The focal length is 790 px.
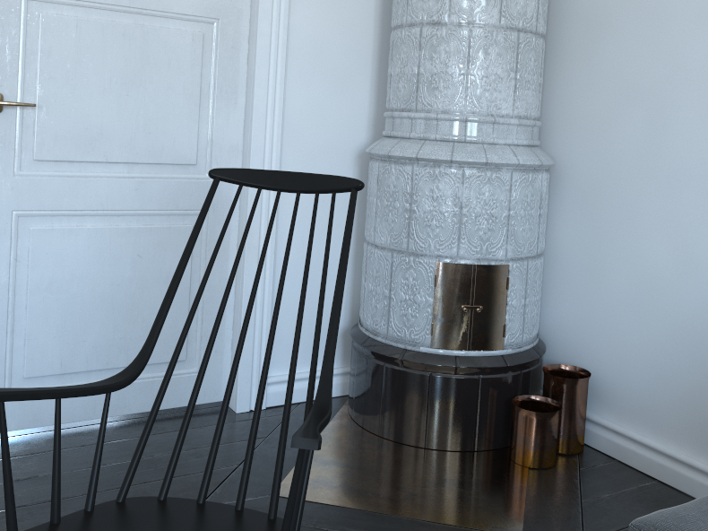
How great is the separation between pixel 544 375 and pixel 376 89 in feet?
4.30

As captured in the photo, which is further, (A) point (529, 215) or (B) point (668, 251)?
(A) point (529, 215)

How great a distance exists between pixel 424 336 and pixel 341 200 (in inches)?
27.9

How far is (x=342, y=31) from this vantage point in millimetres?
3093

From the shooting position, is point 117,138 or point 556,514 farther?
point 117,138

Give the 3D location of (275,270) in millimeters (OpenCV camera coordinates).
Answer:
(-306, 16, 3143)

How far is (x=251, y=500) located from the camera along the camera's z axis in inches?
96.9

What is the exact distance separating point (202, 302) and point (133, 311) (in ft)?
0.84

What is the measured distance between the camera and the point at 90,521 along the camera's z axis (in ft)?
5.18

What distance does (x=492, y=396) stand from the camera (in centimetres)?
287

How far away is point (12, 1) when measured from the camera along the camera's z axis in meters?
2.53

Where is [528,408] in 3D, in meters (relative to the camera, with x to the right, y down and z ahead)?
(0.63, 0.51, 2.90)

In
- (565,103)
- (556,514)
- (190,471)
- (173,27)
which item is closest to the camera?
(556,514)

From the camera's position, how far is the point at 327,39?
3.07 m

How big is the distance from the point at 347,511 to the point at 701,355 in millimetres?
1225

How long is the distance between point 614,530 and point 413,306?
95 cm

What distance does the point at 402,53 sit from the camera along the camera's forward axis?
2.85m

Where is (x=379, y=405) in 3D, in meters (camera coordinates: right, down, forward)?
(0.10, 0.50, 2.97)

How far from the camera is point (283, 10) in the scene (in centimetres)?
292

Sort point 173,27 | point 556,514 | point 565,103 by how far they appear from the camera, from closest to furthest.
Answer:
point 556,514
point 173,27
point 565,103

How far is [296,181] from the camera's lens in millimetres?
1921

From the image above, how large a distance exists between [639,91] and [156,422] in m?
2.11
